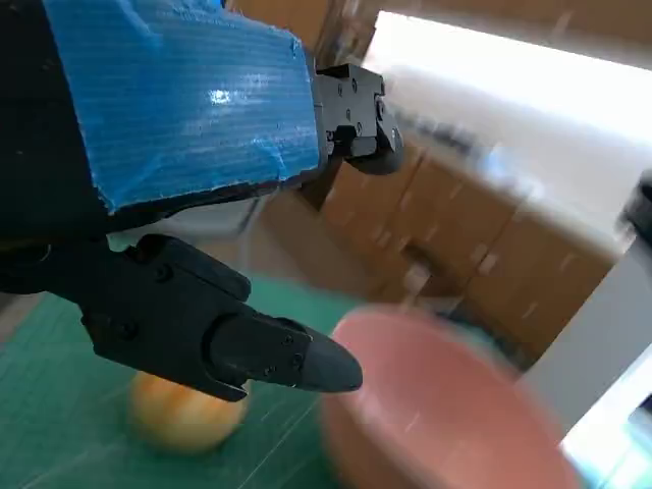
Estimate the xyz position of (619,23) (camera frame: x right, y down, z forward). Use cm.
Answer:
(119.5, -90.3, 160.5)

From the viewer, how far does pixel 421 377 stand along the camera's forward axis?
1.274ft

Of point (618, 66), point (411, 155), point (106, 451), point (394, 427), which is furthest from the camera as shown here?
point (411, 155)

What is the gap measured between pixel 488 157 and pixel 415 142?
433 mm

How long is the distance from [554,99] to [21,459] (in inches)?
95.29

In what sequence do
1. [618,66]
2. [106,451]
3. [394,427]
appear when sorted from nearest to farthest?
[106,451] → [394,427] → [618,66]

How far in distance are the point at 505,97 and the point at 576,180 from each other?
64.3 centimetres

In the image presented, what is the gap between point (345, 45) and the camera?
9.629ft

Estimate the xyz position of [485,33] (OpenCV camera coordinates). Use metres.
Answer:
(0.867, -1.154, 2.134)

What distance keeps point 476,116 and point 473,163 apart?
309 mm

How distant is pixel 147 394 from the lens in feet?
0.863

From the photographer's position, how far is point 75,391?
0.282 metres

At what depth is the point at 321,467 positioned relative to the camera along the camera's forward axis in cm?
31.8

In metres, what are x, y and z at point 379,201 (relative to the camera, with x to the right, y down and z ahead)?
(0.351, -0.294, 2.568)

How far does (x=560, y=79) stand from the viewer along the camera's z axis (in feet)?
6.627

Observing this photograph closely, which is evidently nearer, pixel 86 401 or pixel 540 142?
pixel 86 401

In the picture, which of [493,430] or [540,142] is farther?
[540,142]

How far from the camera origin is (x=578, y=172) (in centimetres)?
192.1

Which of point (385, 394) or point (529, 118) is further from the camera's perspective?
point (529, 118)

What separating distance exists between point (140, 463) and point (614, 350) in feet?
3.396

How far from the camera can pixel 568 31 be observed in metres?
1.762

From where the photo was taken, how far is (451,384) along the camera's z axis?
0.384 metres

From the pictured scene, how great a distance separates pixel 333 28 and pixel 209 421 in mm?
3236
